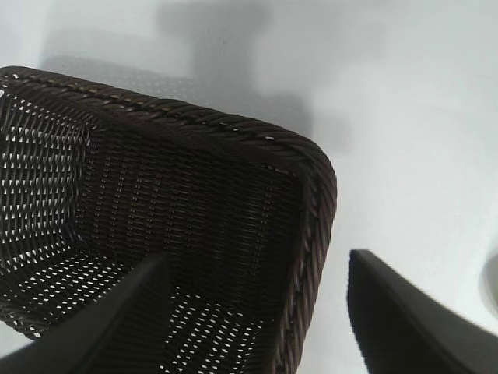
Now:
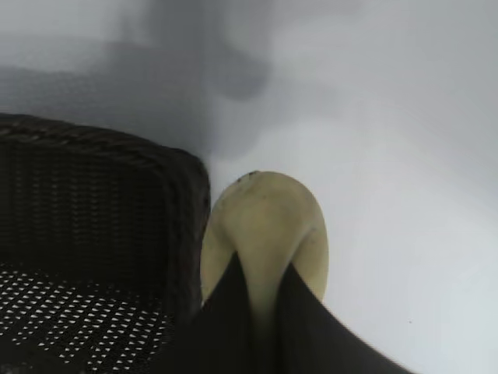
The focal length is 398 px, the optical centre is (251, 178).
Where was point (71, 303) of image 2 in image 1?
hidden
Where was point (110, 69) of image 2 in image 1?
[231, 79]
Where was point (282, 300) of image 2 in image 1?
on the gripper
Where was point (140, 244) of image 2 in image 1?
[234, 249]
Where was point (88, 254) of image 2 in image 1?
[179, 253]
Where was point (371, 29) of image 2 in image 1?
out of view
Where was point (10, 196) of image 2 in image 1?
[112, 189]
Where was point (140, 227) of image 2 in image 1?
[237, 232]
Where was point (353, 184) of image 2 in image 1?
[472, 213]
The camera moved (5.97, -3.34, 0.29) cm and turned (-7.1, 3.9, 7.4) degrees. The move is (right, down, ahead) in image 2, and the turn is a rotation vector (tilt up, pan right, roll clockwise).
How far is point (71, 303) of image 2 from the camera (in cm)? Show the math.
Same point in image 1: hidden, so can't triangulate
Estimated depth ≈ 33.2 cm
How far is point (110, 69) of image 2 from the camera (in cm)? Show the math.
Same point in image 1: (231, 79)
Lens distortion: small
Without the rotation = (231, 79) rotated by (7.1, -3.9, -7.4) degrees = (186, 29)
Parallax in x = 186 - 110 = 76 px
Pixels from centre = 186 - 251 = -65 px
Depth = (focal length * move right - pixels from centre * move ahead) / parallax = (398 * 5.97 - (-65) * 0.29) / 76 = (2376.06 - (-18.85)) / 76 = 2394.91 / 76 = 31.5 cm
